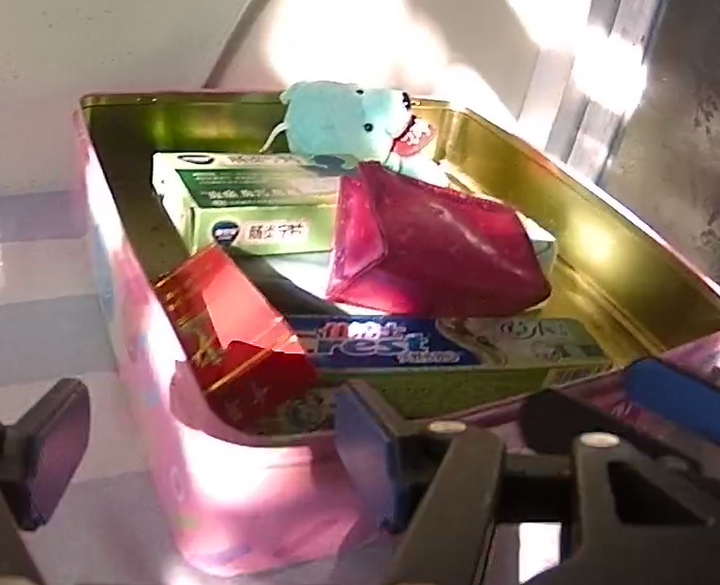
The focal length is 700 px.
[request] Distance of the toothpaste box at x=425, y=347 from camera < 21 centimetres?
(A) No (B) Yes
[reply] (A)
[request] Which is at less depth: the pink tin at x=228, y=511 or the red box at x=237, y=342?
(A) the pink tin (B) the red box
[reply] (A)
[request] Does the spot at x=309, y=133 sit beyond the 18 centimetres mark from the camera?
(A) No (B) Yes
[reply] (B)
[request] Tell me the distance between the pink tin at x=228, y=511 and the spot at x=267, y=551.
(A) 6.0 centimetres (B) 1.5 centimetres (C) 3.0 centimetres
[reply] (C)
[request] Along the viewing direction, how far away is the spot at x=82, y=574?
(A) 11.1 centimetres (B) 21.8 centimetres
[reply] (B)
